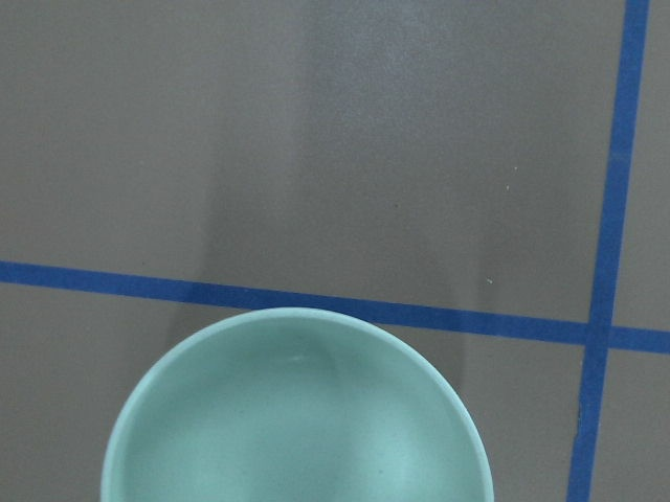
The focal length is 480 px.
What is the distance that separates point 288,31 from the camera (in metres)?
0.218

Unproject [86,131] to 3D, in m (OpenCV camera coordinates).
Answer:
(-0.115, -0.055, 0.224)

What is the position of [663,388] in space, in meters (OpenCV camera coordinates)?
(0.145, 0.062, 0.213)

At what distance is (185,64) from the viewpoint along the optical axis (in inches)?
8.68

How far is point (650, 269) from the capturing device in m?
0.212

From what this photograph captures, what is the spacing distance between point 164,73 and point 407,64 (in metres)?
0.111

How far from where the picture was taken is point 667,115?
0.210m

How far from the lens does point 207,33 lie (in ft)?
0.720

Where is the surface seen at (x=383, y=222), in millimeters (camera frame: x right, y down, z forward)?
(22, -12, 218)

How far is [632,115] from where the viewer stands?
210 millimetres

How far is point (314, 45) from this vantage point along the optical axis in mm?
217

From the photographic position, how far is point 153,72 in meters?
0.221

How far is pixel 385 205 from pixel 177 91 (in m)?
0.109

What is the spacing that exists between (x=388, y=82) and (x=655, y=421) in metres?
0.192

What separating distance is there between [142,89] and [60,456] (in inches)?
6.97

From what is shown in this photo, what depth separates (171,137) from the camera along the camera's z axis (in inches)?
8.73

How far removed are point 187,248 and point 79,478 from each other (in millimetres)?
122

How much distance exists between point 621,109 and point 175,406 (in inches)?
8.87
